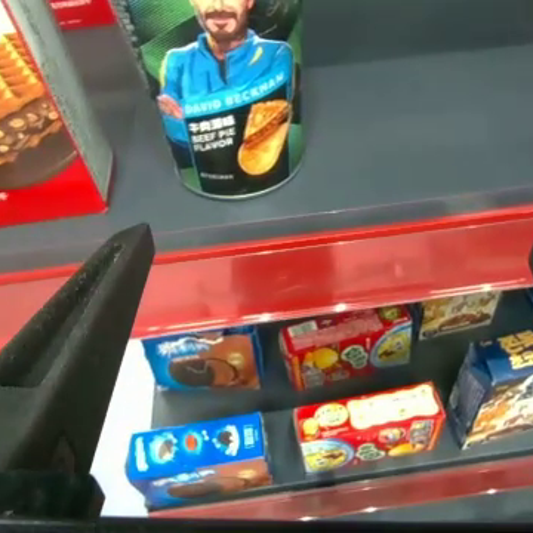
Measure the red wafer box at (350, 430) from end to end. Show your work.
Physical span: about 15.0 cm
Edge pixels: (299, 441), (443, 413)
Span in pixels = sqrt((443 - 299)^2 + (441 - 413)^2) = 147 px
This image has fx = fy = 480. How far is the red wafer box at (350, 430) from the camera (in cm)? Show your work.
Depth = focal length * physical span / span in pixels = 480 * 15.0 / 147 = 49.0 cm
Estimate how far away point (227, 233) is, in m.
0.21
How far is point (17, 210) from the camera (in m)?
0.22
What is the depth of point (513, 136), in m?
0.24
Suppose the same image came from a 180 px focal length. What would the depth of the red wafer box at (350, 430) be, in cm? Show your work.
Depth = focal length * physical span / span in pixels = 180 * 15.0 / 147 = 18.4 cm
